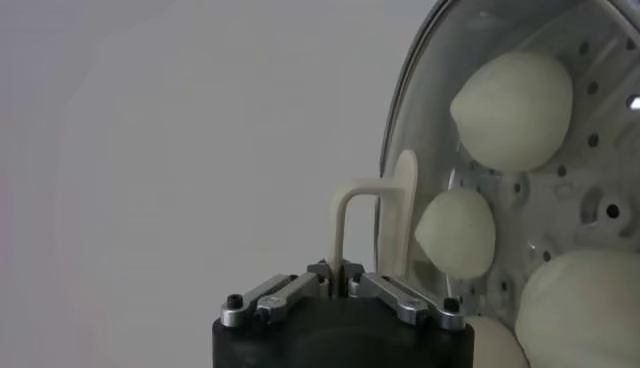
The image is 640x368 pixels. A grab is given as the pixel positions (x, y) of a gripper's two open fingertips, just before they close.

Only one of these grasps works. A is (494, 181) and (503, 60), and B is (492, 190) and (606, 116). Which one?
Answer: A

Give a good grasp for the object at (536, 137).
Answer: [[504, 181], [510, 55]]

